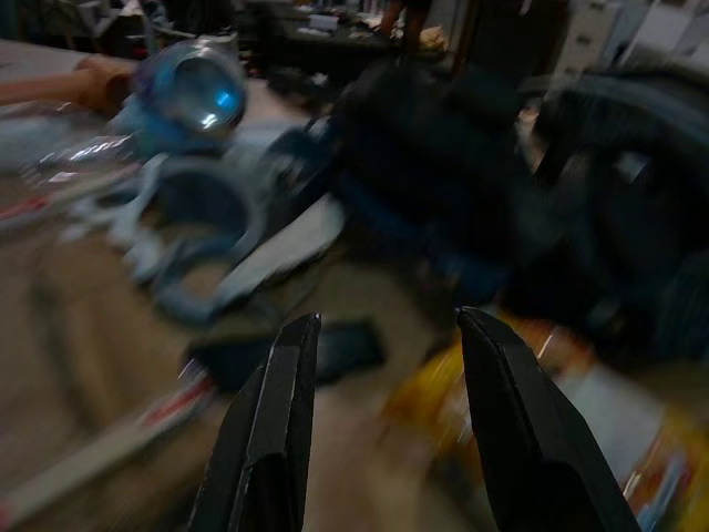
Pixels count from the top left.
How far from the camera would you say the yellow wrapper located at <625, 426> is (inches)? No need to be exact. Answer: ~5 in
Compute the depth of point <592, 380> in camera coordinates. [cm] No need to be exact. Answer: ~15 cm
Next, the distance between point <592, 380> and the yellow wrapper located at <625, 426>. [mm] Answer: ~18 mm
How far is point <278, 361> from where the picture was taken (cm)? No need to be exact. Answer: ~8 cm
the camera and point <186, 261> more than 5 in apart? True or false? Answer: true
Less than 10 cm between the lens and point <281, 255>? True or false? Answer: false
